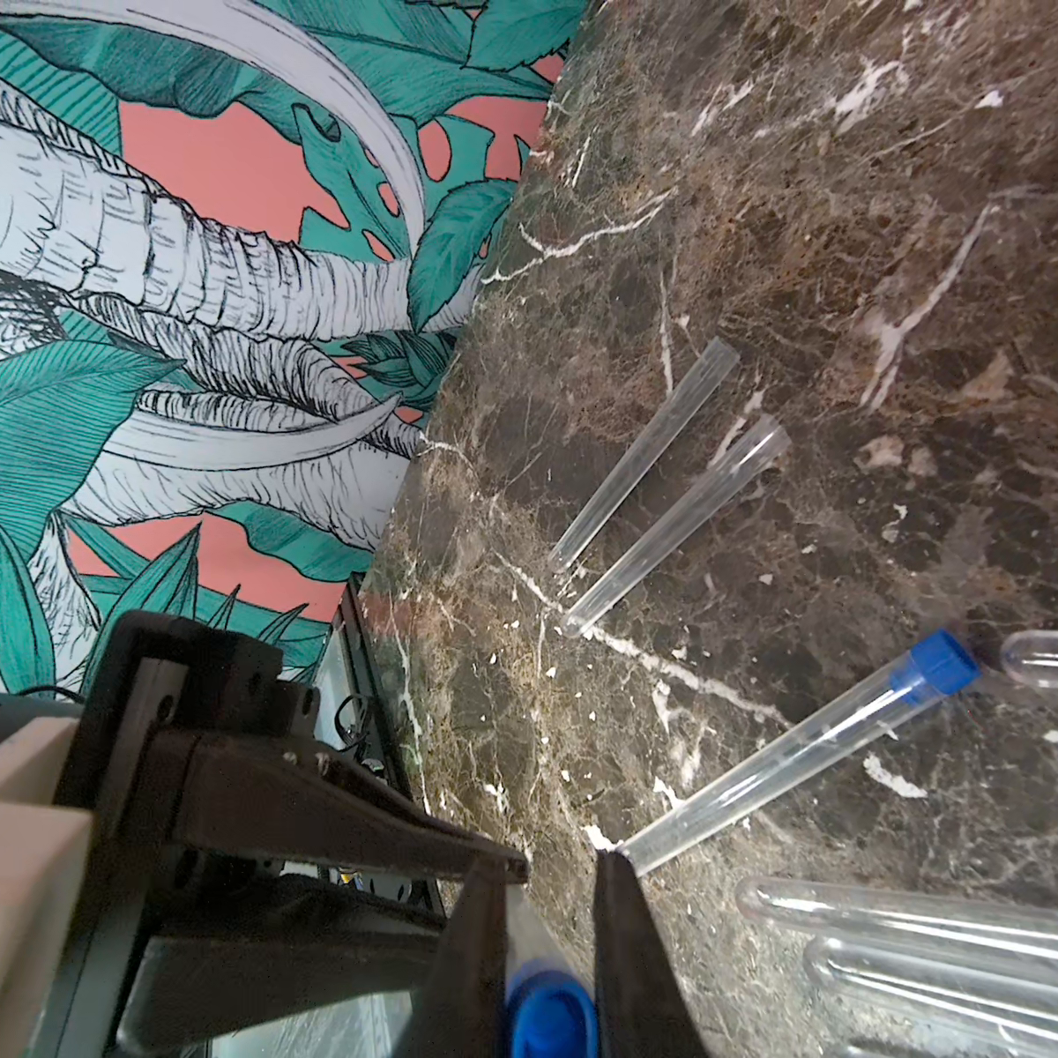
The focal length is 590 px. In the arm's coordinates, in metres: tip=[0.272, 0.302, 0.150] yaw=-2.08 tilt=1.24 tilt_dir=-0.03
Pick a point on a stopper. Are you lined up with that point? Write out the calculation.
Stopper: pixel (550, 1017)
Where the gripper would land, going straight down: (545, 882)
Offset right in the picture ≈ 0.006 m
Offset up in the picture ≈ -0.015 m
Picture right, in the arm's axes = (cos(yaw), sin(yaw)) = (cos(-2.08), sin(-2.08)) = (-0.487, -0.873)
Picture up, in the arm's axes = (-sin(yaw), cos(yaw)) = (0.873, -0.487)
Move = offset right × picture right + offset up × picture up = 0.006 × (-0.487, -0.873) + (-0.015) × (0.873, -0.487) = (-0.016, 0.002) m
Target = tip + move = (0.272, 0.302) + (-0.016, 0.002) = (0.256, 0.304) m
Length of the move = √((-0.016)² + 0.002²) = 0.016 m
Lined up (within 0.02 m)? 0.016 < 0.02, so yes
